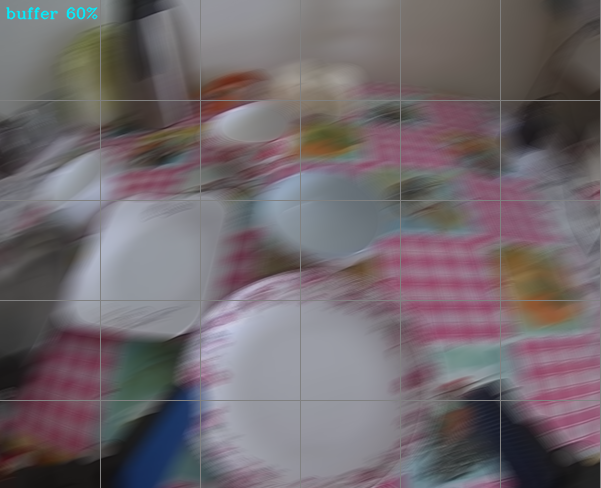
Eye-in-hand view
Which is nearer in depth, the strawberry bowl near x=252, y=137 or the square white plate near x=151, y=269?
square white plate
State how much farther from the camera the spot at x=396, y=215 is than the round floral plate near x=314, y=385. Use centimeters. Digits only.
12.6
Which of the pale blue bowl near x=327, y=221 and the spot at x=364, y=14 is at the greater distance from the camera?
spot at x=364, y=14
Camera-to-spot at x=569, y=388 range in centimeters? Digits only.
20.6
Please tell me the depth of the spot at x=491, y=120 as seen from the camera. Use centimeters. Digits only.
52.8
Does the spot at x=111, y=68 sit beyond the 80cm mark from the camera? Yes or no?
no
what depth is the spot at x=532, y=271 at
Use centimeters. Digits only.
29.8
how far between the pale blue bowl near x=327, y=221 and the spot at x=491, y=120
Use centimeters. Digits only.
46.5
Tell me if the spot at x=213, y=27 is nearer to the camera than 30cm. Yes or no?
no
